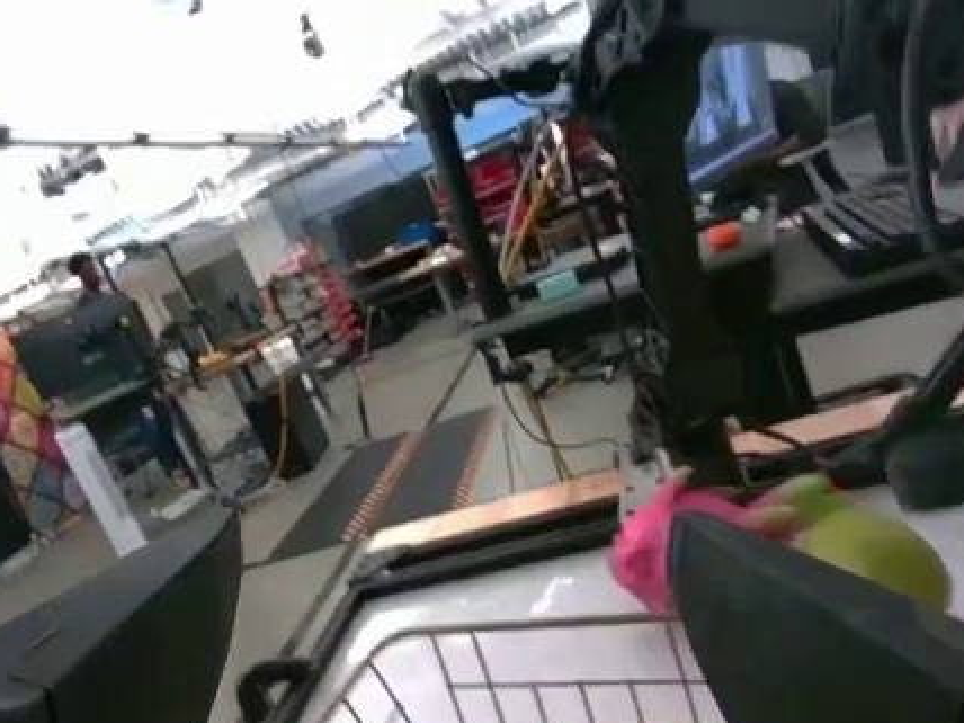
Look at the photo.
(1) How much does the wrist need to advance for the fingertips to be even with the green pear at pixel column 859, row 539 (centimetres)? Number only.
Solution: 27.8
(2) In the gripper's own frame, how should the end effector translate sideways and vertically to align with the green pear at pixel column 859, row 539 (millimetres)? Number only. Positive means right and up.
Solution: [263, -160]
